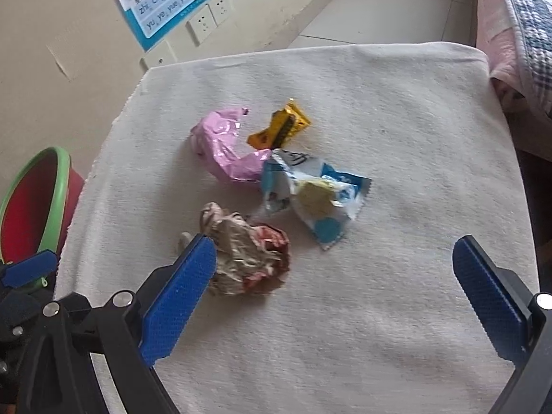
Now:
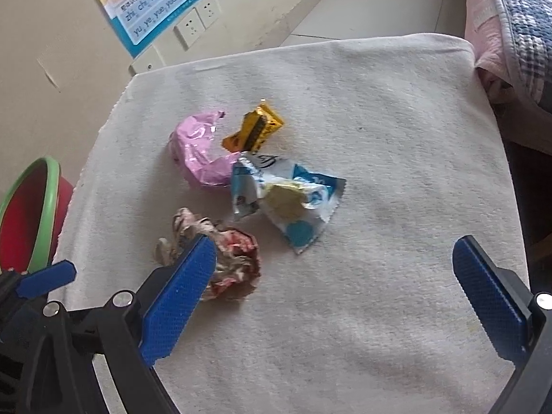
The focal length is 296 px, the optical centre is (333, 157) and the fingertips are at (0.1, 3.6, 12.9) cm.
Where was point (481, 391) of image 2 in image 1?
[495, 382]
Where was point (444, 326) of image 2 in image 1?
[462, 319]
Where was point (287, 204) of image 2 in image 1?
[317, 201]
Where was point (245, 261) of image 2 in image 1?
[275, 256]
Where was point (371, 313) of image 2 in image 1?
[395, 307]
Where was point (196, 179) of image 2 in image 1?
[226, 174]
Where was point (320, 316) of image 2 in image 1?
[347, 310]
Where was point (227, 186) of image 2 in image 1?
[257, 182]
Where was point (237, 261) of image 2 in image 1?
[268, 256]
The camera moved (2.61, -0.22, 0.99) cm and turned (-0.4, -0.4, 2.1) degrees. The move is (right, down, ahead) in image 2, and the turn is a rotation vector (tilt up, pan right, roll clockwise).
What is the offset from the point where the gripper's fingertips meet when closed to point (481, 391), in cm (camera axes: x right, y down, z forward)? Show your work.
Match in image 1: (495, 382)
Lens distortion: too large to triangulate
Depth by eye ≈ 14.8 cm
Right of the camera ≈ 11.1 cm
Down from the camera ≈ 17.6 cm
Offset = (right, down, depth) - fingertips = (11.1, 17.6, 14.8) - (0.1, 3.6, 12.9) = (11.0, 14.0, 1.9) cm
Between the fingers? no
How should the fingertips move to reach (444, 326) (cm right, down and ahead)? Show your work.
Match in image 1: (462, 319)
Lens distortion: too large to triangulate
Depth by eye ≈ 18.4 cm
Right of the camera ≈ 8.3 cm
Down from the camera ≈ 12.6 cm
Offset = (right, down, depth) - fingertips = (8.3, 12.6, 18.4) - (0.1, 3.6, 12.9) = (8.2, 9.0, 5.5) cm
Between the fingers? no
